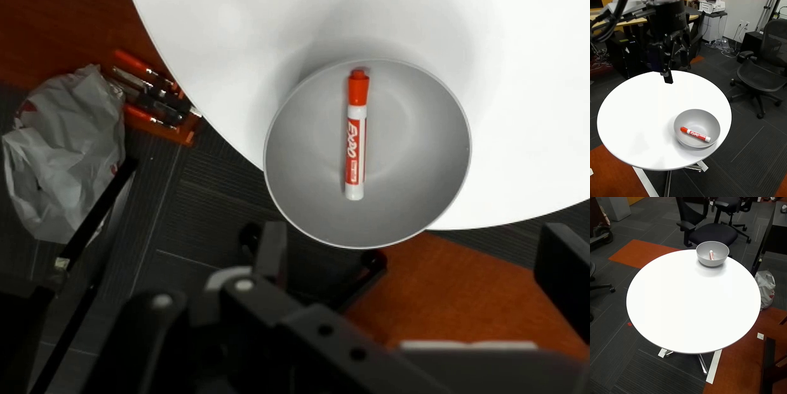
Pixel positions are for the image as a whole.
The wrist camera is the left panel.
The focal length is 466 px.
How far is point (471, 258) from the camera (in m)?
1.612
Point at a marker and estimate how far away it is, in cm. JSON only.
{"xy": [356, 141], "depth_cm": 41.2}
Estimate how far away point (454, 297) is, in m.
1.700
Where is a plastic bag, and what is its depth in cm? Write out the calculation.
Position in the image: (65, 155)
Endpoints: (18, 215), (107, 81)
Size in the image = √((107 - 18)² + (215 - 81)²) = 161 px
True size ≈ 34.2 cm
Depth = focal length × true size / size in the image = 466 × 34.2 / 161 = 99.0 cm
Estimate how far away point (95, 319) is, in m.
1.545
